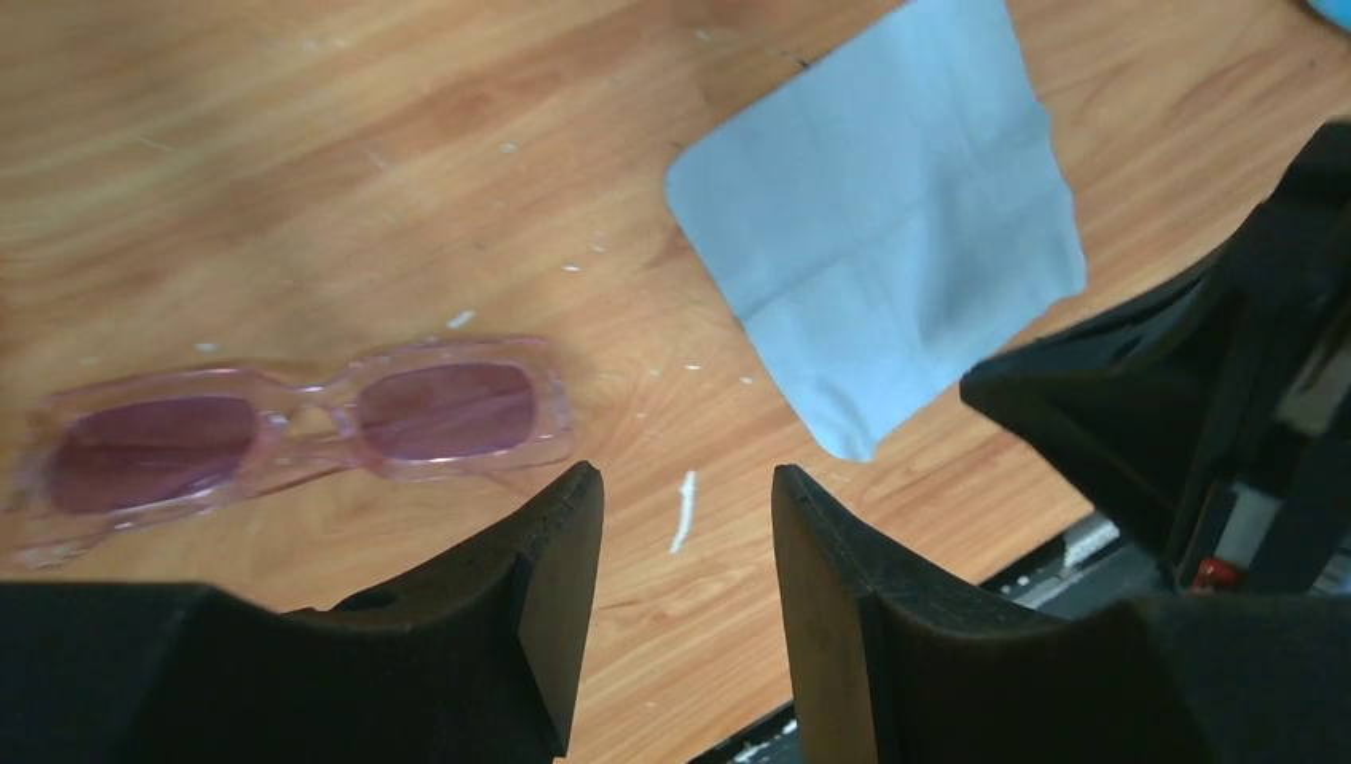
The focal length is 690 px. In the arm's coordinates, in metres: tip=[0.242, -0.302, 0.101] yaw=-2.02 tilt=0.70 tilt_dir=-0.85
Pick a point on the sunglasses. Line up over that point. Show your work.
Sunglasses: at (303, 428)
Where the gripper would land: (605, 380)
Gap right in the picture ≈ -0.094 m
Gap up in the picture ≈ -0.010 m
Picture right, in the arm's axes = (cos(yaw), sin(yaw)) = (cos(-2.02), sin(-2.02)) = (-0.434, -0.901)
Picture up, in the arm's axes = (-sin(yaw), cos(yaw)) = (0.901, -0.434)
Move = gap right * picture right + gap up * picture up = -0.094 * (-0.434, -0.901) + (-0.010) * (0.901, -0.434) = (0.032, 0.089) m
Goal = tip + move = (0.242, -0.302) + (0.032, 0.089) = (0.274, -0.213) m
Distance to move = sqrt(0.032^2 + 0.089^2) = 0.095 m
Lined up before the move (within 0.02 m)? 0.095 >= 0.02, so no
